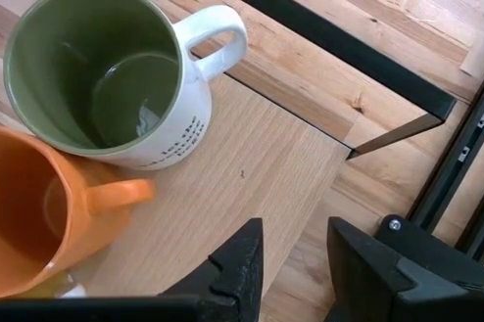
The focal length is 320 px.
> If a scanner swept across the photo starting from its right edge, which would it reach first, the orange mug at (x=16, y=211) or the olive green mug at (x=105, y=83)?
the olive green mug
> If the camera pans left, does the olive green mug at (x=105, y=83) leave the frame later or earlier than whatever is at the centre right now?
later
